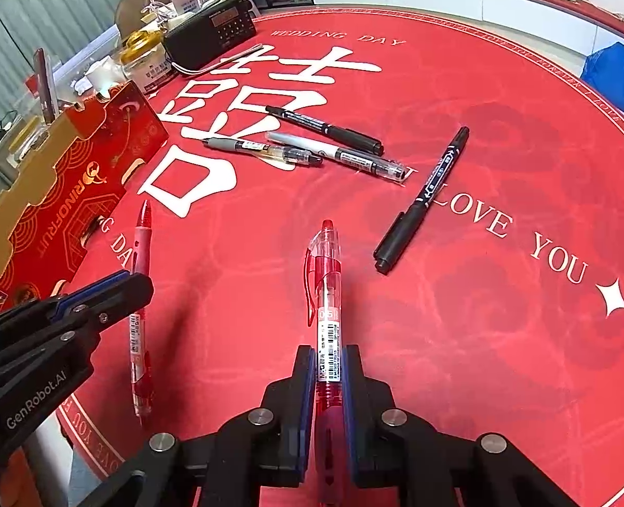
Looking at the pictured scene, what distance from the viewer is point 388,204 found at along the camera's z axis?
205mm

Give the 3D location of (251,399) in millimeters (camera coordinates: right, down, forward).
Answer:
(-35, 81, 163)

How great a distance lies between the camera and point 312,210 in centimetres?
22.0

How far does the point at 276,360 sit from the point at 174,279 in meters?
0.105

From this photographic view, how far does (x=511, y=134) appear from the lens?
0.212m

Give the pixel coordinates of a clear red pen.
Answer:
[325,281]

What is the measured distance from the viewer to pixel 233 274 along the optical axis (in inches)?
8.24

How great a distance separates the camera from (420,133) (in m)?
0.235

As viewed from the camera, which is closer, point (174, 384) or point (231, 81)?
point (174, 384)

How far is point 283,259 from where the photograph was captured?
8.08 inches

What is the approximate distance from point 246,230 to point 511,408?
201 millimetres

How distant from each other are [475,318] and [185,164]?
0.945 ft

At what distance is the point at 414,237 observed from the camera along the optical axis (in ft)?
0.616

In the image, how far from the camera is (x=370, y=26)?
0.388m

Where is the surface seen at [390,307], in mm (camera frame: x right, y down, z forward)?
(43, 30, 169)

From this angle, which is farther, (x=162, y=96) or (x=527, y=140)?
(x=162, y=96)

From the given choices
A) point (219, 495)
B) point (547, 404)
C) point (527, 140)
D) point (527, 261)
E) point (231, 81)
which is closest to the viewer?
point (219, 495)

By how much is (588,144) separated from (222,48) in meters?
0.542
